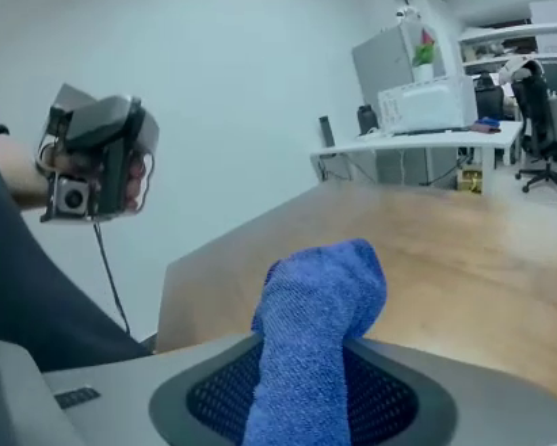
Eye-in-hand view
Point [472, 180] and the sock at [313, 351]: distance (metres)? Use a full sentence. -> The real-world distance between point [472, 180] and the sock at [313, 351] is approximately 1.988 m.
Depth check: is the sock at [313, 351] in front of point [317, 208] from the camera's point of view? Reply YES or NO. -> YES
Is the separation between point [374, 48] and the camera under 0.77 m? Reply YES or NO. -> NO
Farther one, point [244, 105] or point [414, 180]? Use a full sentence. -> Of point [244, 105] and point [414, 180], the more distant from the viewpoint is point [414, 180].
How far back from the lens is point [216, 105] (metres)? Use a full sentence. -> The scene depth at point [216, 105] is 1.177 m.
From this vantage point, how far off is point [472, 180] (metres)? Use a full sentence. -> Point [472, 180] sits 1.240 m from the camera.
